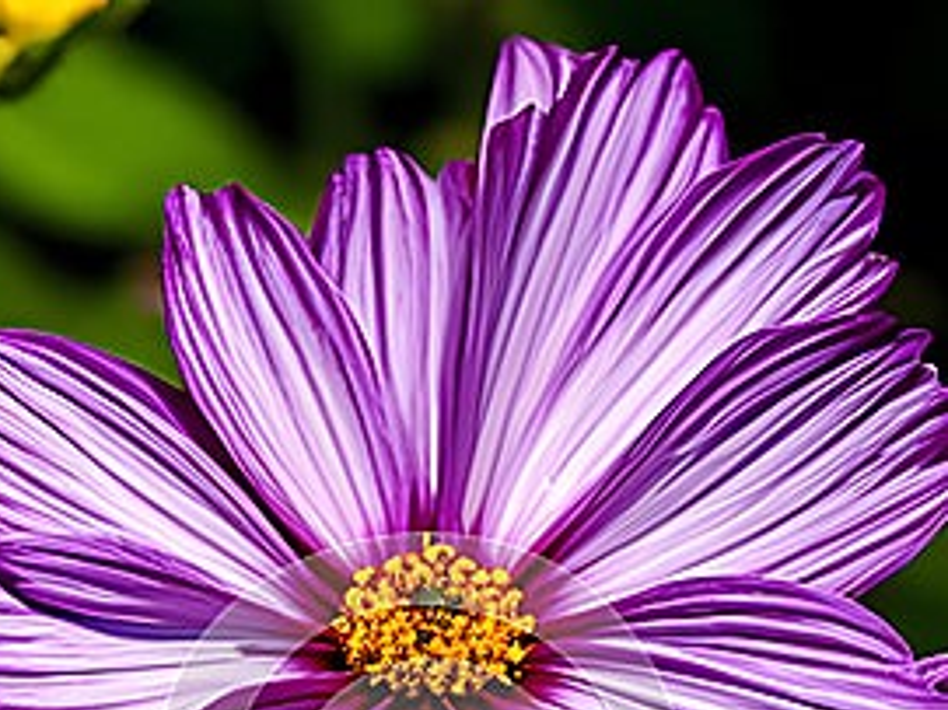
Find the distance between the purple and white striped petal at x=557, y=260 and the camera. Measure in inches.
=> 15.1 in
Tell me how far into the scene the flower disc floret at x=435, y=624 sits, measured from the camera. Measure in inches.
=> 14.8 in
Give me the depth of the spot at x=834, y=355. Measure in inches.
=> 14.8 in
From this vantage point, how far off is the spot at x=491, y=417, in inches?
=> 15.2 in
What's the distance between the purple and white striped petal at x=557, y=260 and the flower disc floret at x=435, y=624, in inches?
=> 1.3 in
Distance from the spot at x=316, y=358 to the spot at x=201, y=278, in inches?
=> 0.4 in
